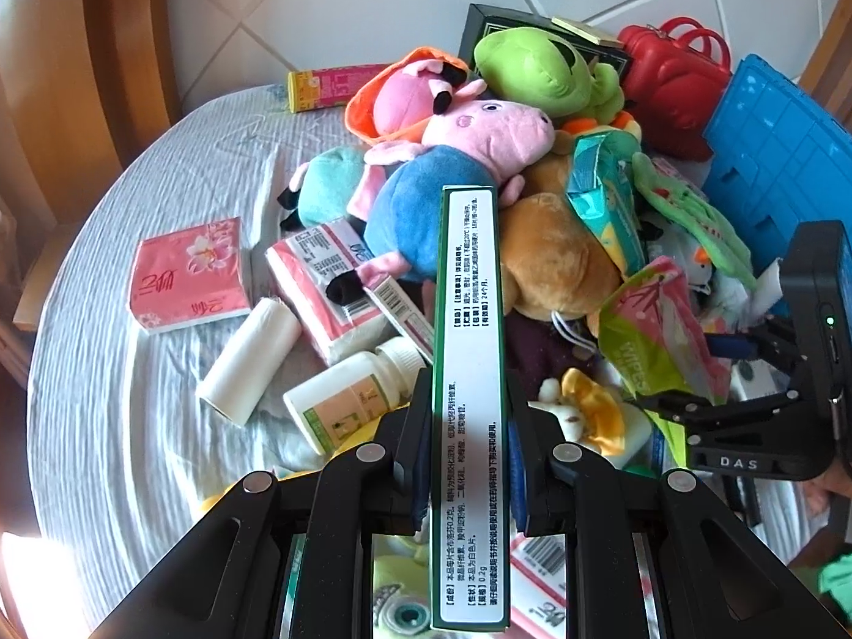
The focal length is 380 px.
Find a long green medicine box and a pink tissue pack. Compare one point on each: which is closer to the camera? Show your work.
Long green medicine box: pixel (471, 354), depth ≈ 10.2 cm
Pink tissue pack: pixel (190, 274), depth ≈ 25.5 cm
Compare the depths: 10.2 < 25.5
Answer: long green medicine box
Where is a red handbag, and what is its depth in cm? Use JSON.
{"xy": [673, 78], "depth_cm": 53.8}
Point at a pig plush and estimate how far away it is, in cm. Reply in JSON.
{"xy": [453, 164], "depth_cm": 27.6}
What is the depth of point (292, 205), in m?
0.372
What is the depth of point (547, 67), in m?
0.332
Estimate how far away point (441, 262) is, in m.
0.119
